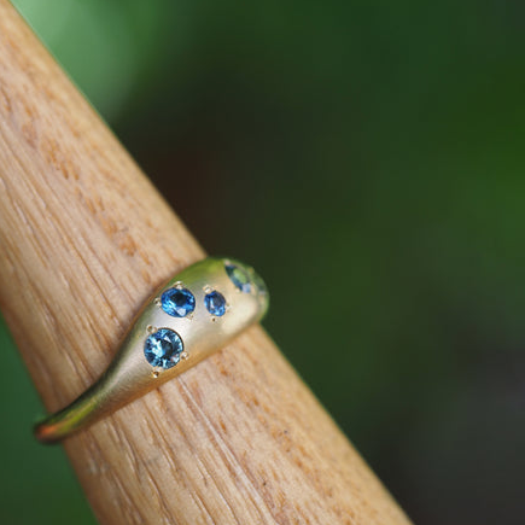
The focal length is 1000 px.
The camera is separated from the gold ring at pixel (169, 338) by 7.2cm.
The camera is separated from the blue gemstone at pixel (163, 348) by 7.1cm.
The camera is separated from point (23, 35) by 7.9cm.
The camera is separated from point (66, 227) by 7.3cm.
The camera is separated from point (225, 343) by 7.4cm.
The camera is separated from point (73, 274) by 7.3cm.
